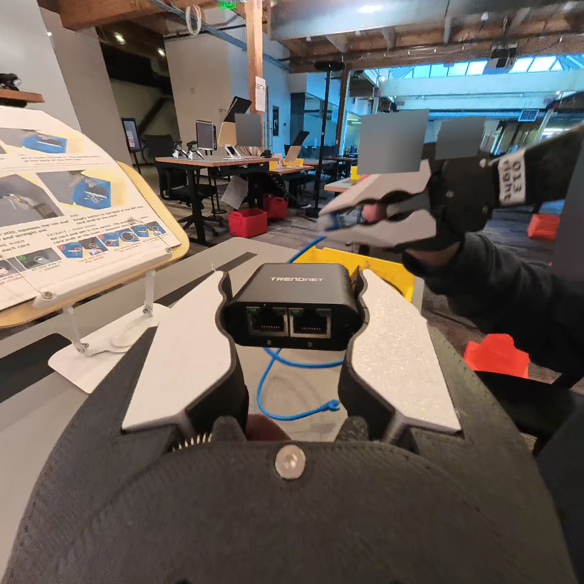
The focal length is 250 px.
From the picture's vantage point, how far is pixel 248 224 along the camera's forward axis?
2948 millimetres

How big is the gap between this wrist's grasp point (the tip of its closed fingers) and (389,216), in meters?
0.166

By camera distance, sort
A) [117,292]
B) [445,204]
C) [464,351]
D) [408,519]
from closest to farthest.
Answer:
[408,519] < [445,204] < [117,292] < [464,351]

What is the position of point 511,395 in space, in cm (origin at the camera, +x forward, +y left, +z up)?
(34.2, -30.6, -14.4)

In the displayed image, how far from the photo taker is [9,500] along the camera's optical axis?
0.929 ft

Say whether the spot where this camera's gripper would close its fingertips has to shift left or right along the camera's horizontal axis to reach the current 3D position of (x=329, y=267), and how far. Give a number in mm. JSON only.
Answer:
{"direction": "right", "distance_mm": 19}

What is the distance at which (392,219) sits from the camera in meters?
0.225

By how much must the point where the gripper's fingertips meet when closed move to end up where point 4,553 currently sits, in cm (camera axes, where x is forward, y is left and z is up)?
(10.5, 29.1, -27.4)

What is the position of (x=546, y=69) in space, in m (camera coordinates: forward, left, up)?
(4.834, -5.020, 4.396)

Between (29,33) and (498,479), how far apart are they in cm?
547.0

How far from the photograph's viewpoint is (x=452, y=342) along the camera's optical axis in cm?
158.6

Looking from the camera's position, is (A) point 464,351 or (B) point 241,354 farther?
(A) point 464,351

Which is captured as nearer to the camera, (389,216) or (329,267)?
(329,267)

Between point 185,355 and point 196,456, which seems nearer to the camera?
point 196,456

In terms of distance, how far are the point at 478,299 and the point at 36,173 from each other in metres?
0.690

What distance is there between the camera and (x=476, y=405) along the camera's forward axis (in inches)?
2.47

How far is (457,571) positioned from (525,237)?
16.126ft

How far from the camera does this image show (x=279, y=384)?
0.429 meters

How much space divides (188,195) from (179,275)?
2388mm

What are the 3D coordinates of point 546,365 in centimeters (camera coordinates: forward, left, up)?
(37.0, -38.4, -11.1)

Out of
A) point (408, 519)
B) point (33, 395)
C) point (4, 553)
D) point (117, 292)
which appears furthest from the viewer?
point (117, 292)

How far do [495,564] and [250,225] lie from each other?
309.6 cm

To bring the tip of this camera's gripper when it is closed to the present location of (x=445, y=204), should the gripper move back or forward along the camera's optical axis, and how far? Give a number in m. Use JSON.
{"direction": "forward", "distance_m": 0.073}

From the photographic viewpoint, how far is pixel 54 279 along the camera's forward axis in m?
0.349

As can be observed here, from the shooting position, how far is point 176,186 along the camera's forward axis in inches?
115.02

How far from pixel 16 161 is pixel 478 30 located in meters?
7.669

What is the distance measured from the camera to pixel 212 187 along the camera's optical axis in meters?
3.048
